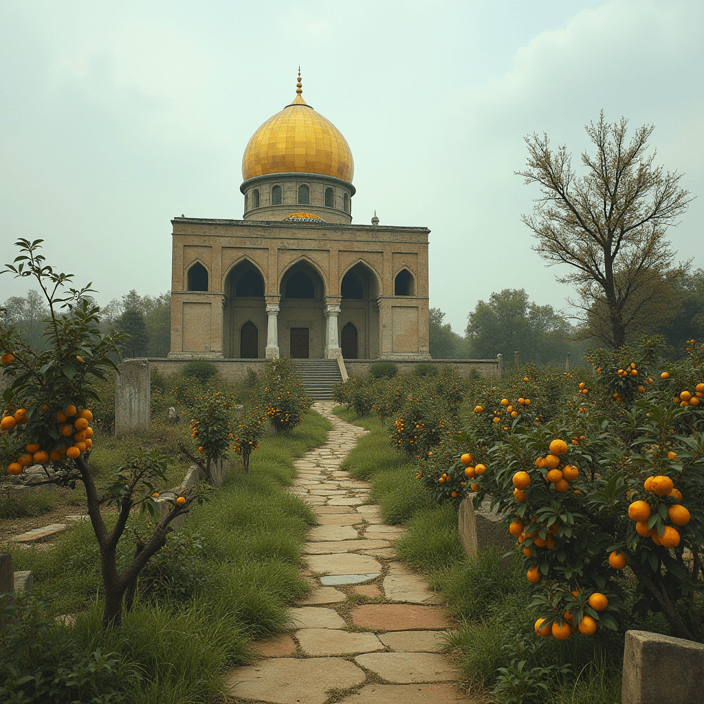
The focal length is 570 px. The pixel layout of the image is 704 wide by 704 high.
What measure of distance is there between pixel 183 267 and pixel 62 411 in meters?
25.0

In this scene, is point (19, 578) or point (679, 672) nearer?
point (679, 672)

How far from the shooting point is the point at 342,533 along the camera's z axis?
511 cm

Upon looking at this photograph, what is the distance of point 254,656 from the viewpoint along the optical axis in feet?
9.44

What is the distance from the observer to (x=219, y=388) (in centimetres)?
1380

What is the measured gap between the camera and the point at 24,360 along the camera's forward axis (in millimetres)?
2291

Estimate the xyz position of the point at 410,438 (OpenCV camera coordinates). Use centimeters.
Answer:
(72, 107, 704)

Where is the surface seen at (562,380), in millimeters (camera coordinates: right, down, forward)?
(3307, 449, 9008)

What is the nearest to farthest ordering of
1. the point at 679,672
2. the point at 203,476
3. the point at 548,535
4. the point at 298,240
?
the point at 679,672 < the point at 548,535 < the point at 203,476 < the point at 298,240

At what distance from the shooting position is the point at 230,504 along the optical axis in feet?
16.4

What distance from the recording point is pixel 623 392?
586 centimetres

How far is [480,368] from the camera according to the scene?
26016 millimetres

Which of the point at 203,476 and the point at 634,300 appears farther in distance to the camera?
the point at 634,300

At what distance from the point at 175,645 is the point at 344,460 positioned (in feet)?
19.8

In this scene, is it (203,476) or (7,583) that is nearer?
(7,583)

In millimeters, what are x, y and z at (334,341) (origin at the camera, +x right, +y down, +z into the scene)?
(-832, -506, 27141)

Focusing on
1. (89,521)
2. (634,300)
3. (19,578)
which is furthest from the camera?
(634,300)

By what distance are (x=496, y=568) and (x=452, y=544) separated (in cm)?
76

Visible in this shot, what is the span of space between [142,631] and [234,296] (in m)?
28.2

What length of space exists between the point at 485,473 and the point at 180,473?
16.2ft

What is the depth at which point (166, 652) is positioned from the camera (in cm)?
250

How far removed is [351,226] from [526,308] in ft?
104

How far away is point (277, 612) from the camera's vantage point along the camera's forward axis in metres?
3.24
